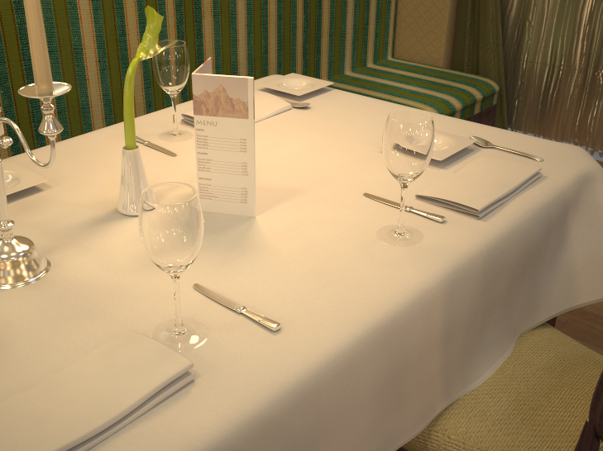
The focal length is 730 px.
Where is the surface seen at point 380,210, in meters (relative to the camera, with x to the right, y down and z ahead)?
(0.15, -0.03, 1.44)

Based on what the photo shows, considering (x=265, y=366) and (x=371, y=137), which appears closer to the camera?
(x=265, y=366)

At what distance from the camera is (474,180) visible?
5.00 feet

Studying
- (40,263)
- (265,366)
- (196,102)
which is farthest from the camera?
(196,102)

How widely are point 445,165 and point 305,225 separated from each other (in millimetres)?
427

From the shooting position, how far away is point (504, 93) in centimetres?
380

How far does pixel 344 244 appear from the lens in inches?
51.6

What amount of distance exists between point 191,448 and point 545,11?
3.33 m

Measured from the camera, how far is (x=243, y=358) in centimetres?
102

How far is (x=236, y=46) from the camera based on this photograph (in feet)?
10.1

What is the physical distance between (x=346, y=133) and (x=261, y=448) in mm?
1021

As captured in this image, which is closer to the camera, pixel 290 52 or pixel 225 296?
pixel 225 296

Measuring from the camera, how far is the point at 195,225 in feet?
3.12

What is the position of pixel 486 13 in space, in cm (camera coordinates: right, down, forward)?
(91, -104, 366)

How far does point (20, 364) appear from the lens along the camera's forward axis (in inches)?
39.0

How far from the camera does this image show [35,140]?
8.08 feet

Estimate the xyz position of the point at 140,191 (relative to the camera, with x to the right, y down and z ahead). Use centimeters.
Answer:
(-31, -7, 138)

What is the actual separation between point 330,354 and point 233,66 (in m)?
2.25

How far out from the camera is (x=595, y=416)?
115 centimetres

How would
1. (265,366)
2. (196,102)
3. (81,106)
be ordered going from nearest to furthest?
(265,366)
(196,102)
(81,106)

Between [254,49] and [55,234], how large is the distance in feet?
6.60

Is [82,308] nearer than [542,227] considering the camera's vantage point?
Yes

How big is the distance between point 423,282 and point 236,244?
331mm
